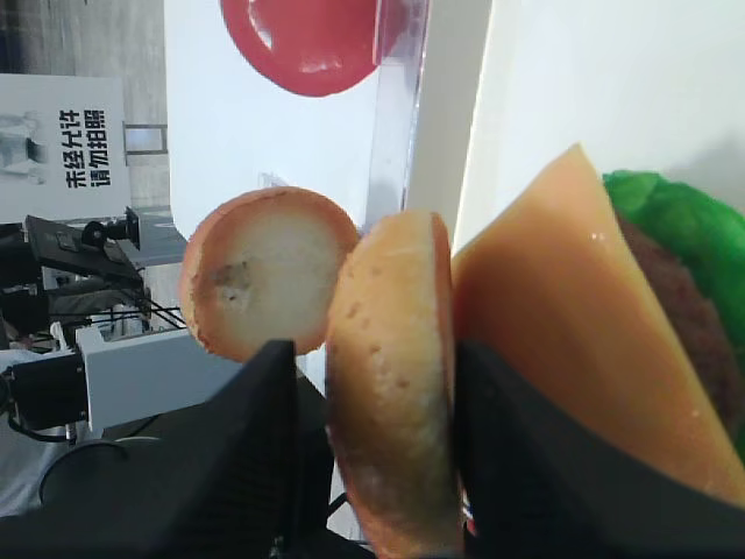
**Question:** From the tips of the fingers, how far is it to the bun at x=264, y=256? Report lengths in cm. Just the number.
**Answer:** 17.1

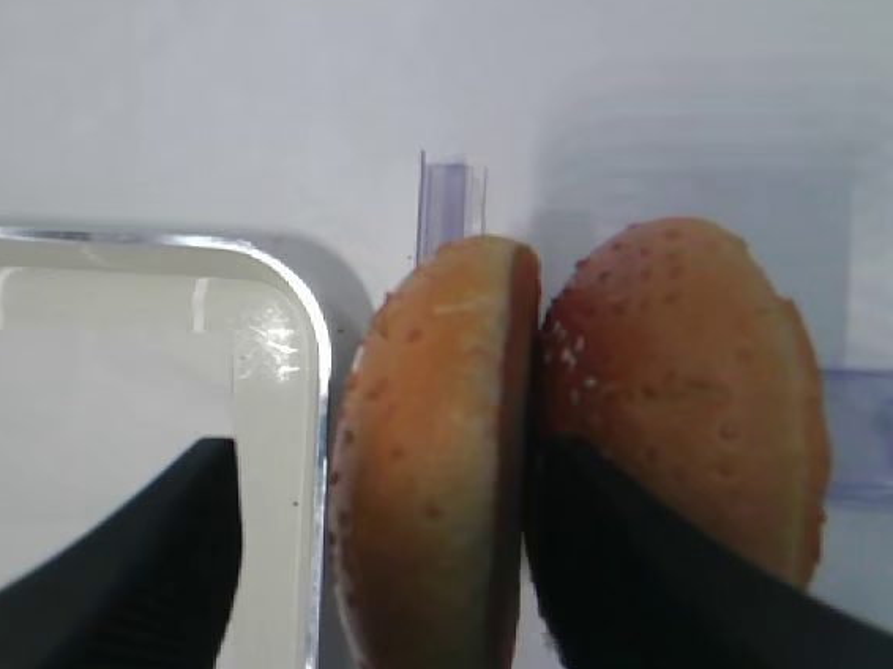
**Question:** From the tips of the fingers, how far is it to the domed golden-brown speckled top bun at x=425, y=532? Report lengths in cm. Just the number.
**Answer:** 2.6

